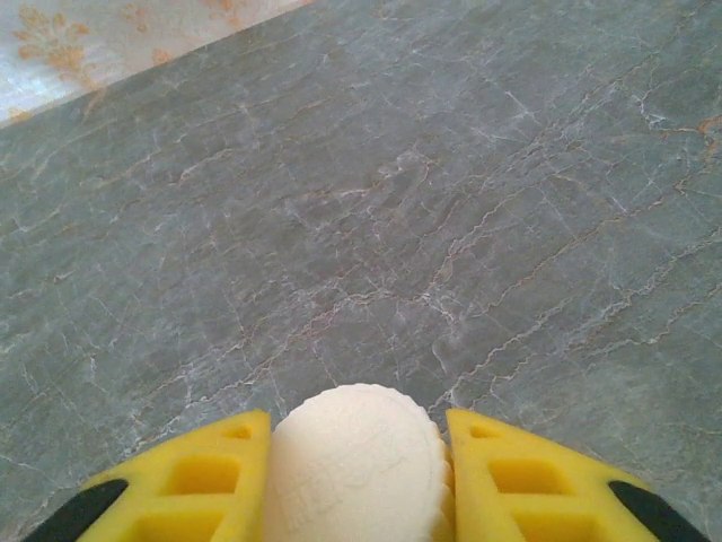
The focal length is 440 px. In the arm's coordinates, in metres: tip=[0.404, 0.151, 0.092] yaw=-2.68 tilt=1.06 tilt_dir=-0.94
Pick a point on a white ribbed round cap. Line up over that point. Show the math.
White ribbed round cap: pixel (352, 453)
Going straight down, the gripper lands at: (367, 433)
Error right in the picture ~ 0.000 m
Error up in the picture ~ -0.005 m
Picture right, in the arm's axes = (cos(yaw), sin(yaw)) = (cos(-2.68), sin(-2.68)) = (-0.895, -0.445)
Picture up, in the arm's axes = (-sin(yaw), cos(yaw)) = (0.445, -0.895)
Move = error right * picture right + error up * picture up = 0.000 * (-0.895, -0.445) + (-0.005) * (0.445, -0.895) = (-0.002, 0.004) m
New position = tip + move = (0.404, 0.151) + (-0.002, 0.004) = (0.402, 0.155) m
Distance to move = sqrt((-0.002)**2 + 0.004**2) = 0.004 m
Lined up to begin with (within 0.02 m)? 0.004 < 0.02, so yes
